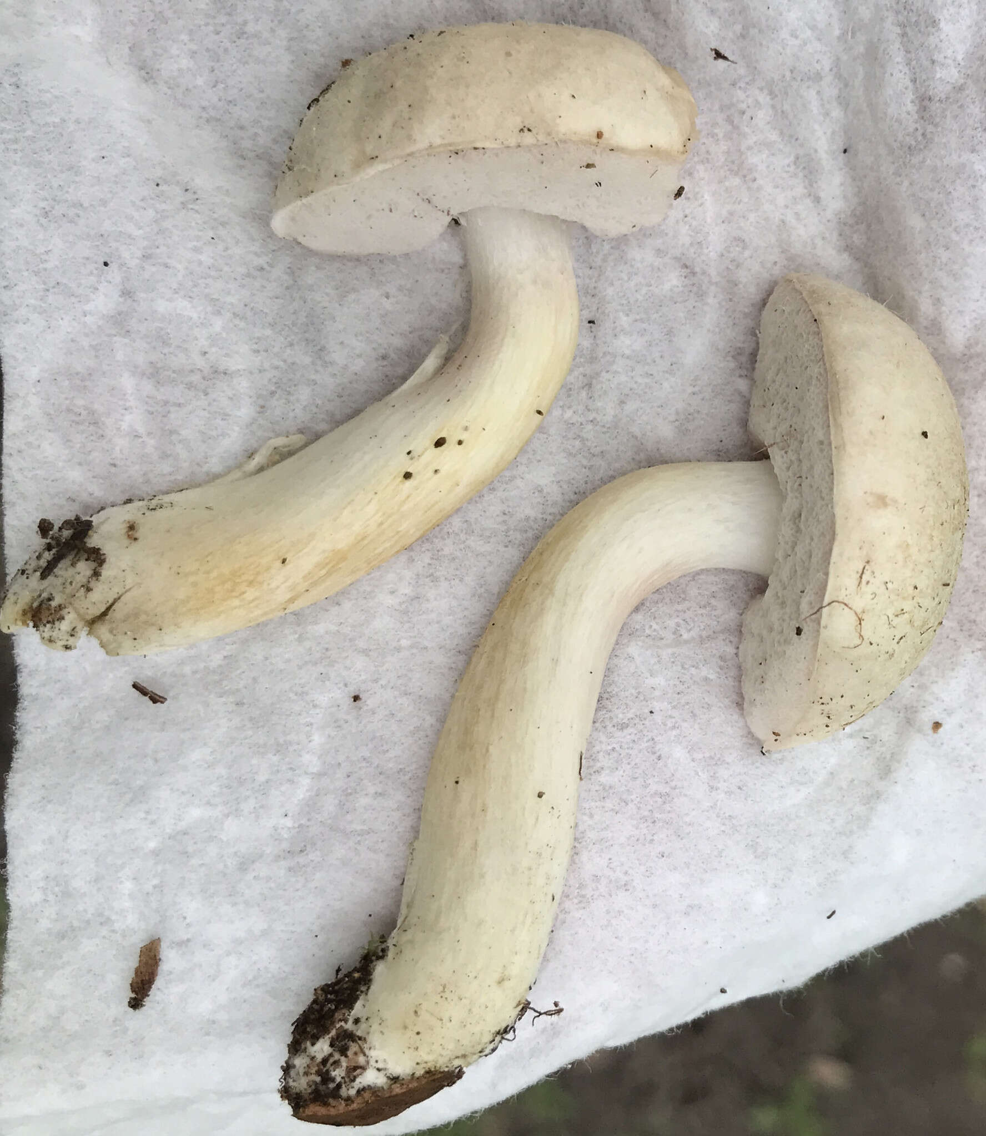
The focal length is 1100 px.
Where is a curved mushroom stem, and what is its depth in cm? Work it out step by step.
Position in the image: (514, 793)
Edges: (341, 1120), (683, 466)
Size in the image = sqrt((683 - 341)^2 + (1120 - 466)^2) = 738 px
True size: about 10.2 cm
Depth = focal length * true size / size in the image = 1100 * 10.2 / 738 = 15.2 cm
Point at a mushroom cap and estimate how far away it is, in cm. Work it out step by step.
Position in the image: (850, 510)
Edges: (836, 728), (860, 295)
Size in the image = sqrt((860 - 836)^2 + (728 - 295)^2) = 434 px
True size: about 5.3 cm
Depth = focal length * true size / size in the image = 1100 * 5.3 / 434 = 13.4 cm
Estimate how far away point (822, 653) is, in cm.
13.4
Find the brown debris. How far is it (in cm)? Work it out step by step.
Position in the image: (145, 974)
Edges: (133, 1009), (155, 938)
Size in the image = sqrt((155 - 133)^2 + (1009 - 938)^2) = 74 px
True size: about 1.1 cm
Depth = focal length * true size / size in the image = 1100 * 1.1 / 74 = 16.4 cm
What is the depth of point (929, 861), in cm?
17.9
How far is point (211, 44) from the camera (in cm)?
15.4
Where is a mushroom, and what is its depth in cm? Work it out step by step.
Position in the image: (555, 650)
Edges: (293, 1110), (925, 349)
Size in the image = sqrt((925 - 293)^2 + (1110 - 349)^2) = 989 px
True size: about 13.4 cm
Depth = focal length * true size / size in the image = 1100 * 13.4 / 989 = 14.9 cm
